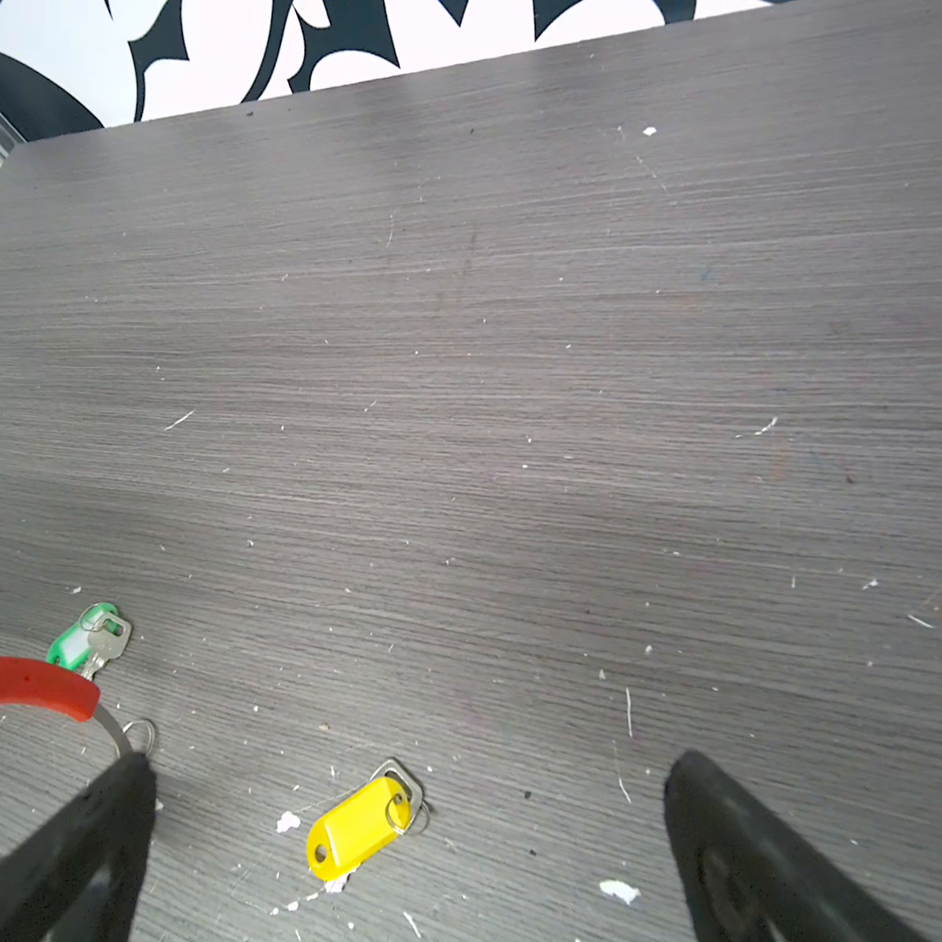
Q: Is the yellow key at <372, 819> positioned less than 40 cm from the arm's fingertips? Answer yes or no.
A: yes
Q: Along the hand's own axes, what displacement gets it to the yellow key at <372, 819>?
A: left 1.5 cm, down 13.2 cm, forward 7.5 cm
